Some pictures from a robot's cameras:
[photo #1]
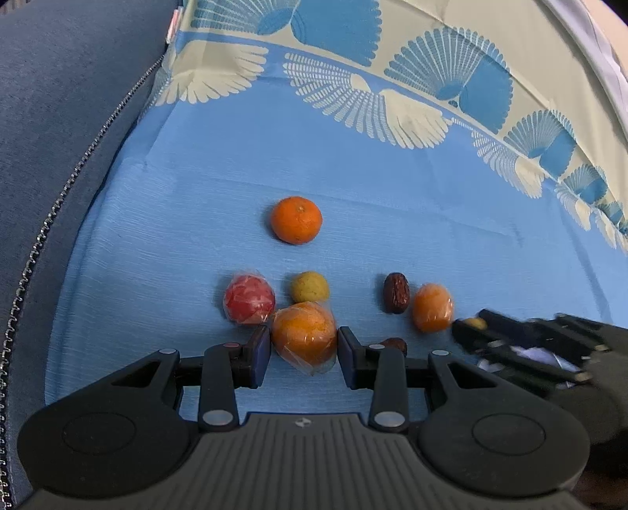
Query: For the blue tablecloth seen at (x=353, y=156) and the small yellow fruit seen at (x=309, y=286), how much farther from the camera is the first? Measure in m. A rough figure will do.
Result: roughly 0.11 metres
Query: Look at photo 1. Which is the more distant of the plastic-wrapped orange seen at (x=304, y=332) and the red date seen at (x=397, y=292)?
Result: the red date
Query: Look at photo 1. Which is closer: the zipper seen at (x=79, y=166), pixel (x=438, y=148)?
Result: the zipper seen at (x=79, y=166)
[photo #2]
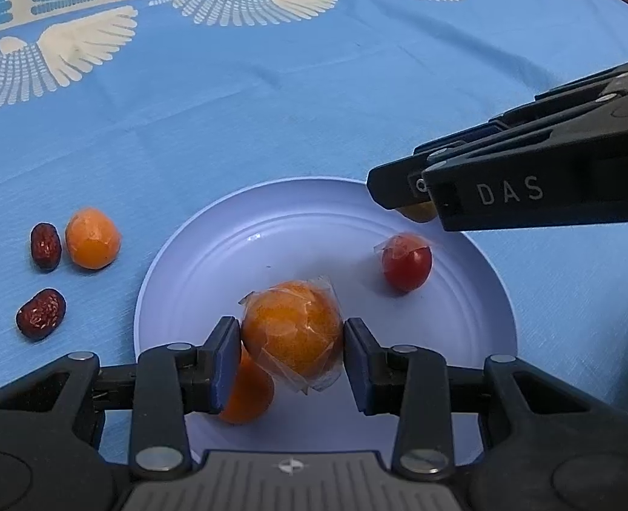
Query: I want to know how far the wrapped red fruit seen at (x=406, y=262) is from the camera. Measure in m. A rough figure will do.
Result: roughly 0.25 metres
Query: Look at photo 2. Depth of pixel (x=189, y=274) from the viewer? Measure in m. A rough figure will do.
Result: roughly 0.25 metres
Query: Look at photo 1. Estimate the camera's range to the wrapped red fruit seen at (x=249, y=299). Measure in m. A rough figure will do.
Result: roughly 0.17 metres
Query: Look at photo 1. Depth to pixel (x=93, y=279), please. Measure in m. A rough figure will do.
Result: roughly 0.15 metres
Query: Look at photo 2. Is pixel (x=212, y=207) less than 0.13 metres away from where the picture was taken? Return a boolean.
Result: false
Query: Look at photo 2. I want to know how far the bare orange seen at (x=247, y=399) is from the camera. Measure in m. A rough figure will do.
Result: roughly 0.19 metres
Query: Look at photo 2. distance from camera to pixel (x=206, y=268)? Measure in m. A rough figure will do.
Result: roughly 0.26 metres
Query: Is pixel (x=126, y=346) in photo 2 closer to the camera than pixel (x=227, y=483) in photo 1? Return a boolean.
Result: false
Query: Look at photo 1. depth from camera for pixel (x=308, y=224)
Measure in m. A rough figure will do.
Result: roughly 0.21 metres
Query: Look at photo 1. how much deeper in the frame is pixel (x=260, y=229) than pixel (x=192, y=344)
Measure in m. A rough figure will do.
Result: roughly 0.06 metres
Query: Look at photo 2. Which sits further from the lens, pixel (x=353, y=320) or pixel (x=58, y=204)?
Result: pixel (x=58, y=204)
